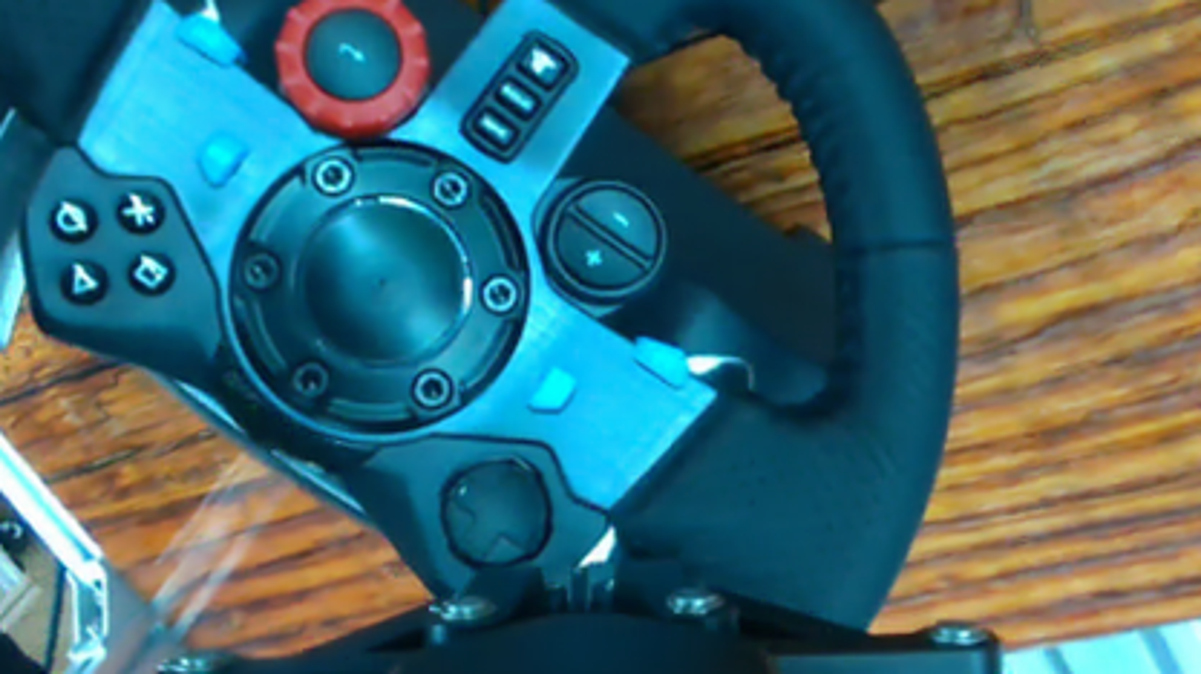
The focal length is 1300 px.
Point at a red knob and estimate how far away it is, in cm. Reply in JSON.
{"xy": [352, 41], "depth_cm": 30.7}
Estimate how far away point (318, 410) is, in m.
0.31
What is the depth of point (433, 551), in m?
0.31
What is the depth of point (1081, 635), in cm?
51.6
